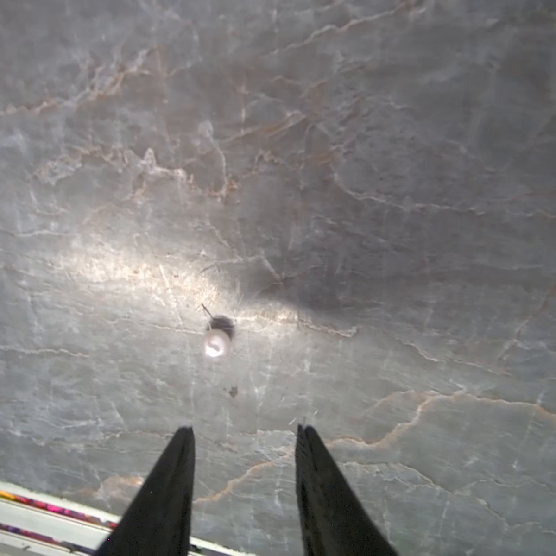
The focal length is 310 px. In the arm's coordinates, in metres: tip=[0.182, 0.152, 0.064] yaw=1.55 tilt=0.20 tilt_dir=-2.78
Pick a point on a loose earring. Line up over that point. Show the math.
Loose earring: at (218, 344)
Going straight down, the gripper lands at: (252, 351)
Offset right in the picture ≈ -0.015 m
Offset up in the picture ≈ 0.008 m
Picture right, in the arm's axes = (cos(yaw), sin(yaw)) = (cos(1.55), sin(1.55)) = (0.021, 1.000)
Picture up, in the arm's axes = (-sin(yaw), cos(yaw)) = (-1.000, 0.021)
Move = offset right × picture right + offset up × picture up = -0.015 × (0.021, 1.000) + 0.008 × (-1.000, 0.021) = (-0.008, -0.015) m
New position = tip + move = (0.182, 0.152) + (-0.008, -0.015) = (0.174, 0.137) m
Length of the move = √((-0.008)² + (-0.015)²) = 0.017 m
Already lined up (within 0.02 m)? 0.017 < 0.02, so yes
